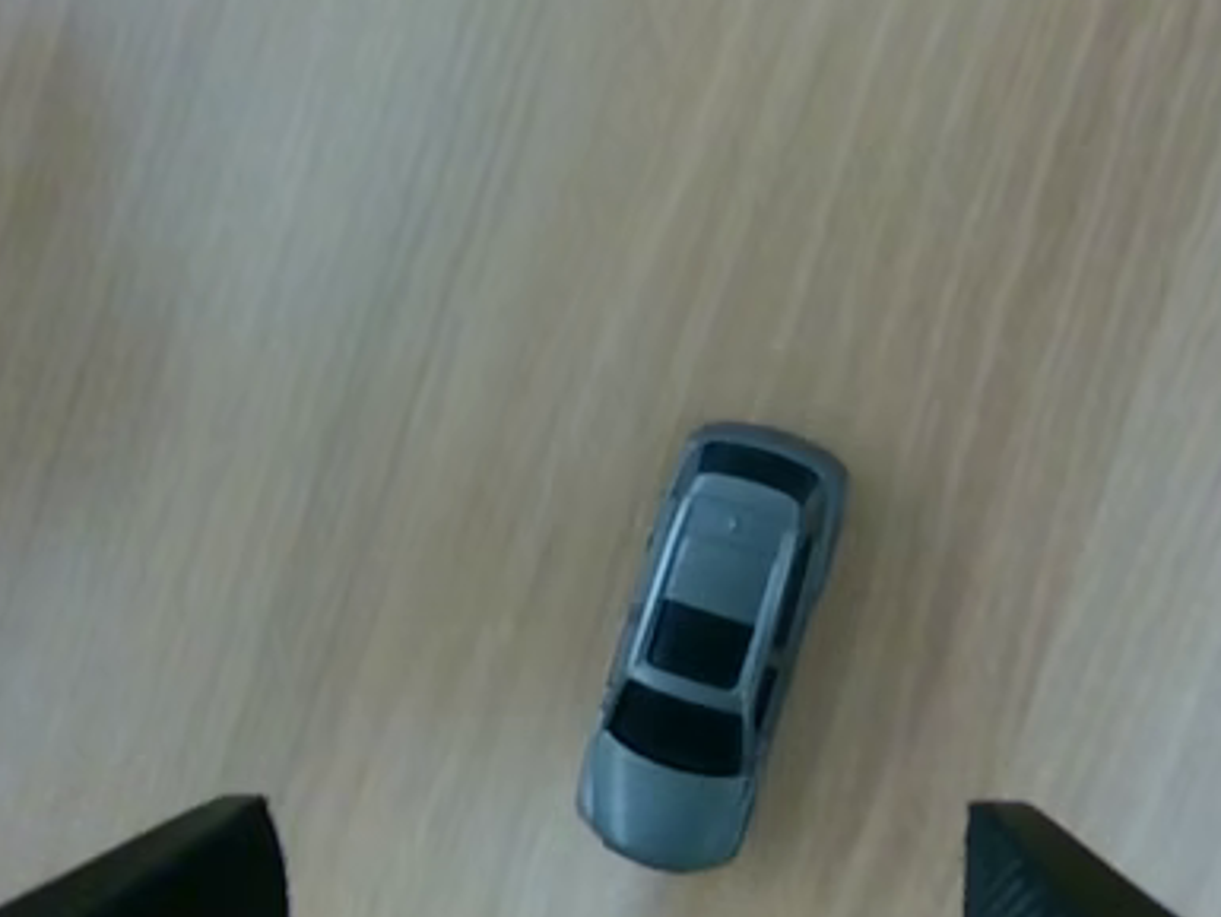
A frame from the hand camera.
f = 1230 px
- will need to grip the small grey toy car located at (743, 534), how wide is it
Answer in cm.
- 2.5 centimetres
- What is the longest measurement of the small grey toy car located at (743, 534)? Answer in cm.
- 6.7 centimetres
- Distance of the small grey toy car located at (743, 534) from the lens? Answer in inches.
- 7.0 inches
